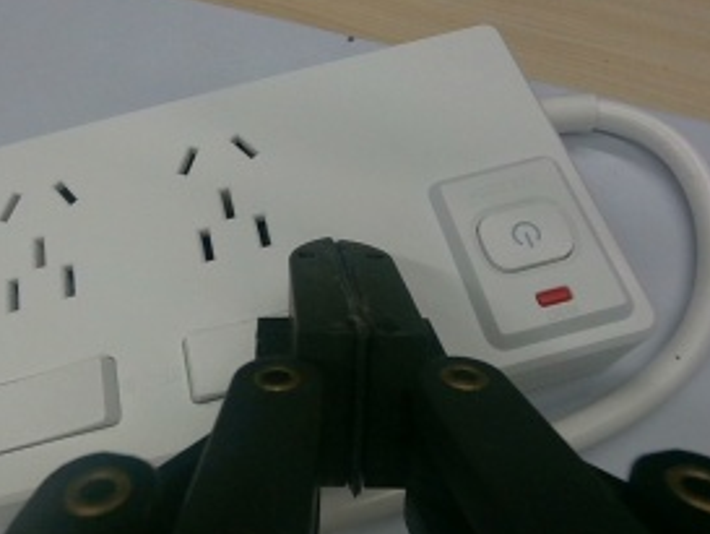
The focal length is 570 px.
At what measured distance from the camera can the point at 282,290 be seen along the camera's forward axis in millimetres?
117

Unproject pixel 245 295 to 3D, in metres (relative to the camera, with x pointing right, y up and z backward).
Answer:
(-0.023, -0.006, -0.116)

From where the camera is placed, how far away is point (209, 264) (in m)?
0.119

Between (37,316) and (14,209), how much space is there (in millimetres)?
30

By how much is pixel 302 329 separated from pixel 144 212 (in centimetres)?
6.7

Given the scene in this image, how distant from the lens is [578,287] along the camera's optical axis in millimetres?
116

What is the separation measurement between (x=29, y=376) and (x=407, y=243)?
0.271 ft

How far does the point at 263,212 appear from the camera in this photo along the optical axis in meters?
0.125

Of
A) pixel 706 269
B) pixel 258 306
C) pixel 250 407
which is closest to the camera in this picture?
pixel 250 407

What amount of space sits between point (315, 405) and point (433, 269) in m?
0.058

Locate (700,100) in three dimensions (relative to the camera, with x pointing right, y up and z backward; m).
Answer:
(0.111, 0.054, -0.197)

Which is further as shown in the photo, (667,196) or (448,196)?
(667,196)

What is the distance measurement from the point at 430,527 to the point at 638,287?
0.232 feet

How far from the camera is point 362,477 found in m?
0.078

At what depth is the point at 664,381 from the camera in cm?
12.9

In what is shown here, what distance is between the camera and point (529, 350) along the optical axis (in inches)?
4.43

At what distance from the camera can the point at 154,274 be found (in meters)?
0.118

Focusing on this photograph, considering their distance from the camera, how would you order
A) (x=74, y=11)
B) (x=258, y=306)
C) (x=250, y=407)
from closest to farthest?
(x=250, y=407)
(x=258, y=306)
(x=74, y=11)

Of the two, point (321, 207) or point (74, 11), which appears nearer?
point (321, 207)

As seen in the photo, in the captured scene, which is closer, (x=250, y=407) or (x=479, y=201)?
(x=250, y=407)

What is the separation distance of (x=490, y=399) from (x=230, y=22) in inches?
6.33

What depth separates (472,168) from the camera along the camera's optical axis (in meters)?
0.129

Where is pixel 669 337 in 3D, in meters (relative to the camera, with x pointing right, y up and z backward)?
(0.071, -0.016, -0.138)
